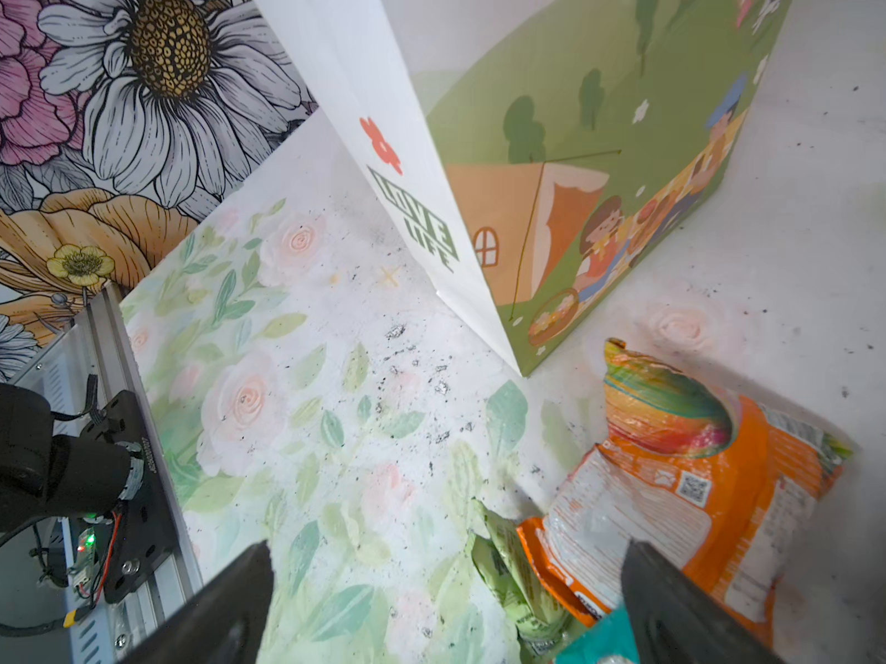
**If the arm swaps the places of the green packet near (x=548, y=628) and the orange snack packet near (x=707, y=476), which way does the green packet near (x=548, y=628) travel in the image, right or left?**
right

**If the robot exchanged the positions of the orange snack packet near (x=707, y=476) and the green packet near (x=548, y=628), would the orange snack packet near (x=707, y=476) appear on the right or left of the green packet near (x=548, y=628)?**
left

